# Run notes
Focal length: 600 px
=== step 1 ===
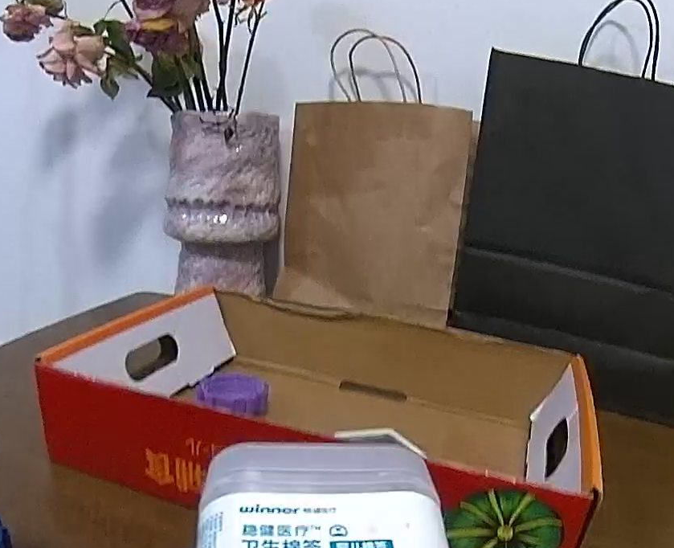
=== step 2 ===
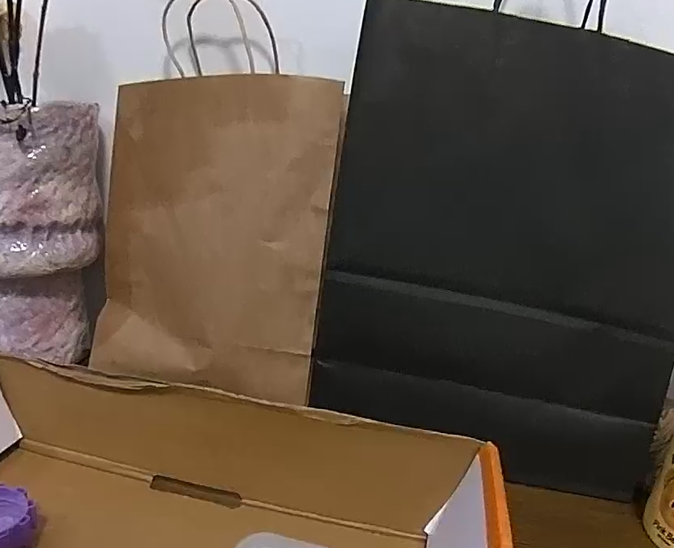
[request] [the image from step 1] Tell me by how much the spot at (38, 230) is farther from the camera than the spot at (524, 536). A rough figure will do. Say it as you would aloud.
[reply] Sixty-five centimetres
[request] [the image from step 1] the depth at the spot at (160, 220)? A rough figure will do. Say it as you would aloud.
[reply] Eighty-two centimetres
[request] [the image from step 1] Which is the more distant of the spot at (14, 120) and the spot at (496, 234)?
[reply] The spot at (14, 120)
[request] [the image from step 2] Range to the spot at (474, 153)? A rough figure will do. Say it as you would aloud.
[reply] Thirty-nine centimetres
